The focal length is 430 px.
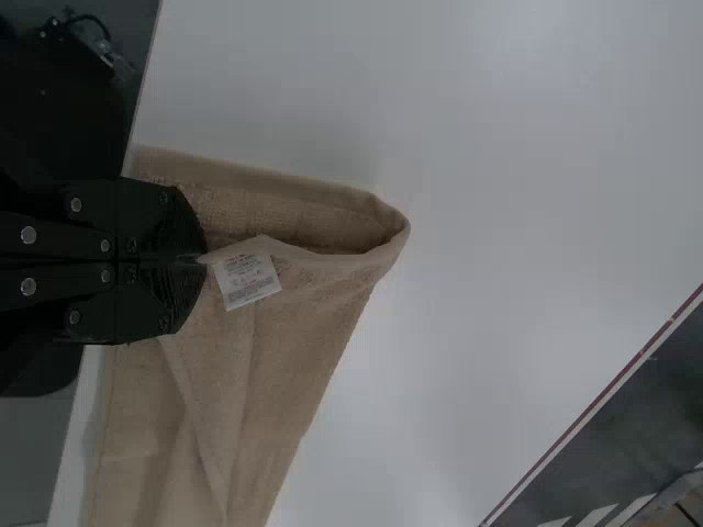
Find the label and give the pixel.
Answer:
(247, 280)

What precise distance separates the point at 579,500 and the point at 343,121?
5.078 meters

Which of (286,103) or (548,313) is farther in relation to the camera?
(548,313)

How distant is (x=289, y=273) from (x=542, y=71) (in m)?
0.196

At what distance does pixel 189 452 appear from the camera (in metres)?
0.329

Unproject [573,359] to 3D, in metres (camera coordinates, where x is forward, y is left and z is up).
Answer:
(0.487, -0.253, -0.114)

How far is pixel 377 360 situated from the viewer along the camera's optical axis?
0.358m

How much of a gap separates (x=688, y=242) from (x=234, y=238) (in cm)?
44.8

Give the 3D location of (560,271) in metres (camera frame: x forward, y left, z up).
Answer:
(0.382, -0.186, -0.011)

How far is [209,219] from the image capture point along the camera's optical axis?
238mm

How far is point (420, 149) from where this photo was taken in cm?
25.9

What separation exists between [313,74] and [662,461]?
5.843 m

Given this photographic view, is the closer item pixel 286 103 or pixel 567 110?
pixel 286 103

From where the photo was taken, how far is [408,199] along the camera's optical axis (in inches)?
10.90

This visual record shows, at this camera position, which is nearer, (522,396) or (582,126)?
(582,126)

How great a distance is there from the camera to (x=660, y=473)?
474.1 cm

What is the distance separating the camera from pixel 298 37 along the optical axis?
0.201m

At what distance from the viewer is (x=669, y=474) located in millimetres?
4943
